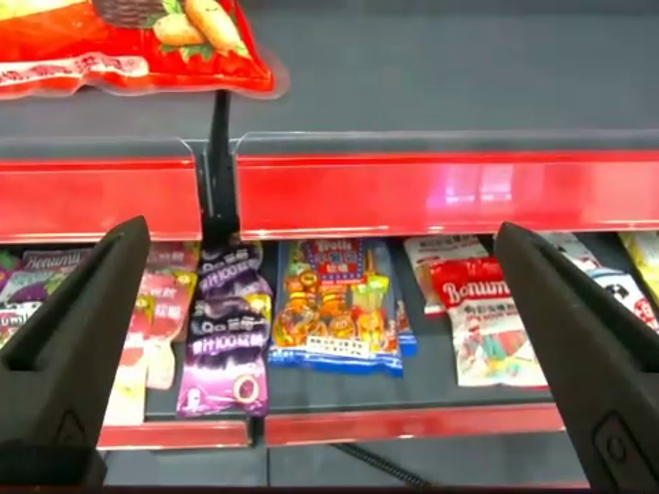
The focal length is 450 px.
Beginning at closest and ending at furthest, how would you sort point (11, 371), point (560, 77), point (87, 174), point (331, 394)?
point (11, 371)
point (87, 174)
point (560, 77)
point (331, 394)

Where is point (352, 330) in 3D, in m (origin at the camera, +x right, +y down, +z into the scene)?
(0.024, 0.093, 0.503)

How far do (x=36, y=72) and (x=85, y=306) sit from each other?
0.618 ft

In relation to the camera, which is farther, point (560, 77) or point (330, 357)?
point (330, 357)

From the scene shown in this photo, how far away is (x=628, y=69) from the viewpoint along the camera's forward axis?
27.0 centimetres

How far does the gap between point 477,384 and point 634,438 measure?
447 millimetres

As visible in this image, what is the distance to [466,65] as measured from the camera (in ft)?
0.862

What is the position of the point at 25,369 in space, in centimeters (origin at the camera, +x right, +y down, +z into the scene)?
(-5.5, 2.2, 7.5)

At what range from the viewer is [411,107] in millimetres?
234

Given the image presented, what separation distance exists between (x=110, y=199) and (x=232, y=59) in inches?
3.70

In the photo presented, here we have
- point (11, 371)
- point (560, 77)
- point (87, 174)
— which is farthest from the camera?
point (560, 77)

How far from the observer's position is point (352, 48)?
267mm

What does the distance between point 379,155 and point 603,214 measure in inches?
4.73

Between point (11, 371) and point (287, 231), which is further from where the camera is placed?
point (287, 231)

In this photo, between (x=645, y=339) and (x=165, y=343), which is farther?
(x=165, y=343)

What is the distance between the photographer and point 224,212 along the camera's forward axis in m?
0.217

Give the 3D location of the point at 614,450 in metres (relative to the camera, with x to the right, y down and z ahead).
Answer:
(0.052, 0.037, 0.085)

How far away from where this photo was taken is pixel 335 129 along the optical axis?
0.220 m

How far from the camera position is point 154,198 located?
20.4 centimetres

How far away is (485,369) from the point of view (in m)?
0.503

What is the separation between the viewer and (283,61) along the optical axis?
0.253 m

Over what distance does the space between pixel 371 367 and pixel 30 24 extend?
1.355 feet

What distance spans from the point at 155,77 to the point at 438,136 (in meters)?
0.143
